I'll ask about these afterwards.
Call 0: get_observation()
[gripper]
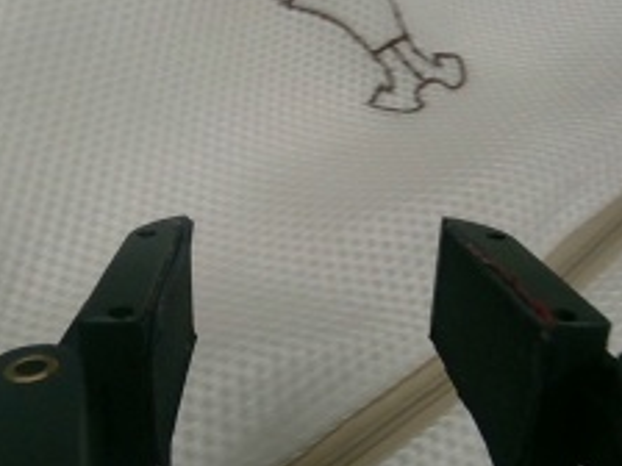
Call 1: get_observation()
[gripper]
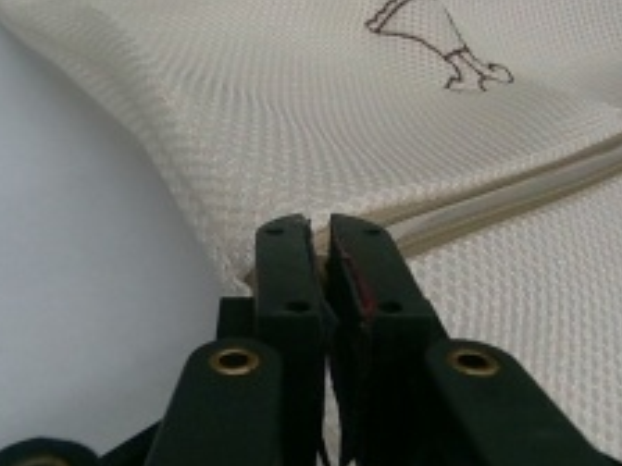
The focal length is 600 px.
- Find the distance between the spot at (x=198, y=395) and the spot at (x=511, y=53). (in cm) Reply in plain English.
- Best guess: 30.8 cm.
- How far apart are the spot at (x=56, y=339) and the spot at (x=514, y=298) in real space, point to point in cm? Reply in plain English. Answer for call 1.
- approx 14.1 cm
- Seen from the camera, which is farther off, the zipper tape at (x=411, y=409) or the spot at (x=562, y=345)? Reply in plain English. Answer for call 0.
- The more distant is the zipper tape at (x=411, y=409).
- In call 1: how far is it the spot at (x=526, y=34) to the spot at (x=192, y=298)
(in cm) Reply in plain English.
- 24.6 cm or so.
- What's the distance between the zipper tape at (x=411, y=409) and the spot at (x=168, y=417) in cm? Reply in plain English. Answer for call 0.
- Roughly 8.1 cm.
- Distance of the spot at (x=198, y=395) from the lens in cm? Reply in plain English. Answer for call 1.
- Close to 6.5 cm.
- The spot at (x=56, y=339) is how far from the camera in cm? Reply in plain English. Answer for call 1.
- It's 18.3 cm away.
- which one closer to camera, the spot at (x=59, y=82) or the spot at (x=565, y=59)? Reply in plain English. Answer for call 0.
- The spot at (x=59, y=82) sits closer.
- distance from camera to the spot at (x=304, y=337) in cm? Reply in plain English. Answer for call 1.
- The depth is 8.0 cm.
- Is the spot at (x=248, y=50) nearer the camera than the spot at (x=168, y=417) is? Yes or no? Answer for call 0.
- No.
